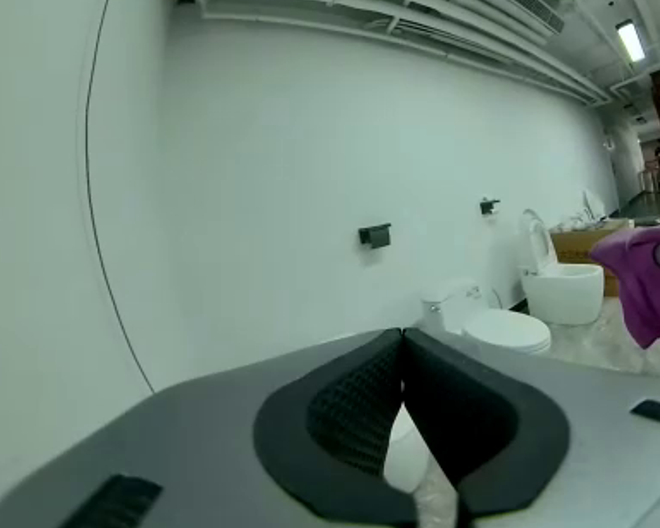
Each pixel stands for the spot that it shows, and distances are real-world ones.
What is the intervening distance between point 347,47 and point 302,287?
169.0cm

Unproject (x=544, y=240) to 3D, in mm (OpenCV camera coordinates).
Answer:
(1850, -121, 1792)

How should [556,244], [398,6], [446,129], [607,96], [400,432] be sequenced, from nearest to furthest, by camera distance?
[400,432], [398,6], [446,129], [556,244], [607,96]

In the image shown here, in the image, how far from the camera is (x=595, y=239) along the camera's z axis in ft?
5.236

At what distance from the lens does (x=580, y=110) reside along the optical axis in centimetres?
257.1

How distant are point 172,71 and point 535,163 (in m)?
3.376

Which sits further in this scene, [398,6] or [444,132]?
[444,132]

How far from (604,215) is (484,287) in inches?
109.10

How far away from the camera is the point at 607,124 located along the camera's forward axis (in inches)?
115.56

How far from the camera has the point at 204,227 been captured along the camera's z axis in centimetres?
138.3

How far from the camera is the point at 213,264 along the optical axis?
4.635ft

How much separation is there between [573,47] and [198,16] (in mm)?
4144

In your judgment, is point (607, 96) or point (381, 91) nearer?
point (381, 91)

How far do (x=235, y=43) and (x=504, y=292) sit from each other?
287.5cm

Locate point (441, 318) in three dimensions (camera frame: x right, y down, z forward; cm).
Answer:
(62.8, 33.5, 143.8)

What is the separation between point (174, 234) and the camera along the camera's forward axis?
134.2cm

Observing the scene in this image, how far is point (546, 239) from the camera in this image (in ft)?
5.906

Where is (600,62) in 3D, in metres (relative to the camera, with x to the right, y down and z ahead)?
(3.905, -2.851, 1.732)

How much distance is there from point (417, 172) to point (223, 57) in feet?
4.953

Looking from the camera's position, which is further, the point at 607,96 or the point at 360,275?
the point at 607,96

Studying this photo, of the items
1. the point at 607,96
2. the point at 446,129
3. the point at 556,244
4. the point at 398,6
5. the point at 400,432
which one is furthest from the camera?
the point at 607,96

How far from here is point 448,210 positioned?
1.805m

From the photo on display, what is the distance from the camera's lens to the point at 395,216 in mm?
1680
